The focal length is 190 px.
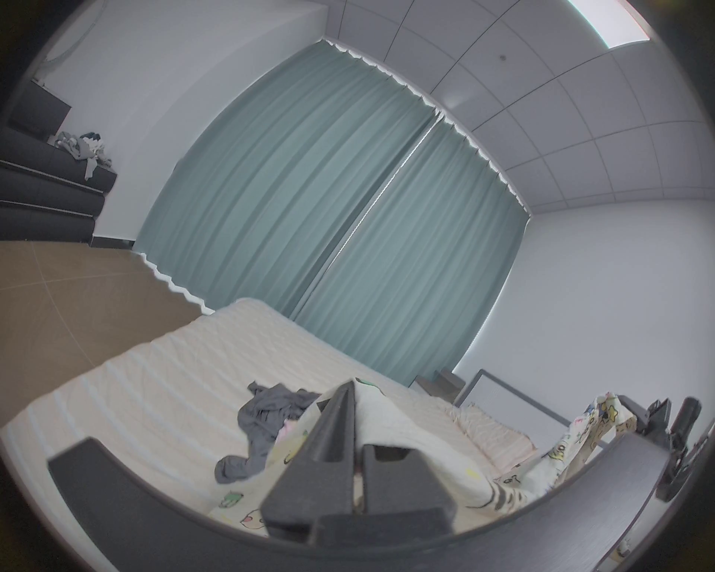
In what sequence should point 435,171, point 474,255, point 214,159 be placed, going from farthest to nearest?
point 474,255 → point 435,171 → point 214,159

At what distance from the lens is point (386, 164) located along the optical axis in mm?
1466

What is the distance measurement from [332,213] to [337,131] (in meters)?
0.750

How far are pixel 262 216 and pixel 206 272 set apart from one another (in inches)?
25.21

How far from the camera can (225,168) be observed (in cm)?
121.5

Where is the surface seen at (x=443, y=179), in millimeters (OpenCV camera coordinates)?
(823, -1014, 1595)

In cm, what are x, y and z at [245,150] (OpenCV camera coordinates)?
(-89.7, -109.9, 122.6)

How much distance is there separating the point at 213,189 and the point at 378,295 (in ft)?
5.264

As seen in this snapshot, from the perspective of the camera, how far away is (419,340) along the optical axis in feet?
5.654

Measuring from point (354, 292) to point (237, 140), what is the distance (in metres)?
1.620

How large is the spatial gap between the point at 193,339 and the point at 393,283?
1401 mm

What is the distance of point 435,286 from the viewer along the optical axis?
66.53 inches

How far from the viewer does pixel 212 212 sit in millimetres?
1247

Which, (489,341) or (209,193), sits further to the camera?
(489,341)

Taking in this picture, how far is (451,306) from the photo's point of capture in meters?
1.754

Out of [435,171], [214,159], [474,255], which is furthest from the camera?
[474,255]

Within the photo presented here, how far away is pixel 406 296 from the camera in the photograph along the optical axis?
1640 millimetres

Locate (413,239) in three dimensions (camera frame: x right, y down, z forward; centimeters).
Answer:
(49.1, -40.2, 159.3)

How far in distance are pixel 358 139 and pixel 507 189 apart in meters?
1.853

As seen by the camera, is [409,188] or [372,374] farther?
[409,188]

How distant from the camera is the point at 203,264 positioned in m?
1.289

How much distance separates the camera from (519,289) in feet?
5.416
